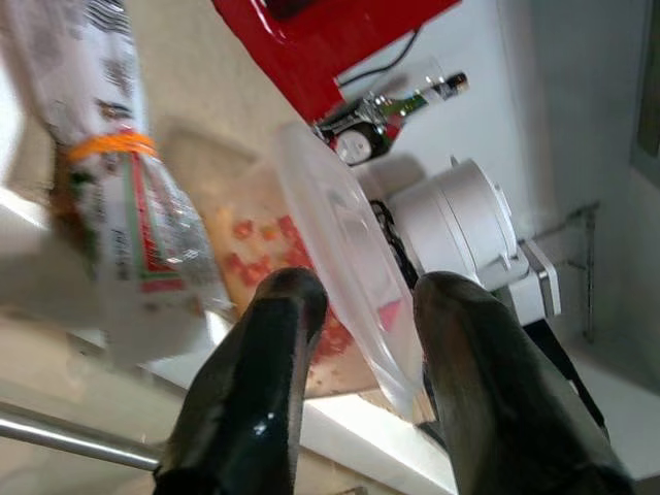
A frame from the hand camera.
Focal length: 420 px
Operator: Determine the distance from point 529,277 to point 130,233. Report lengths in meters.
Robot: 1.034 meters.
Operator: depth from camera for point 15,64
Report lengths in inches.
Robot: 4.6 inches.
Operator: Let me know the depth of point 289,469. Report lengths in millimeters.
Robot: 64 millimeters.
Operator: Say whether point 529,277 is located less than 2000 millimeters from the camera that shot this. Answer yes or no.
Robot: Yes.
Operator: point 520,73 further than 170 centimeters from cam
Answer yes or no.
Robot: No.
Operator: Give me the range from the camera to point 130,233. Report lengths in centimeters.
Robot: 12.1 centimeters.
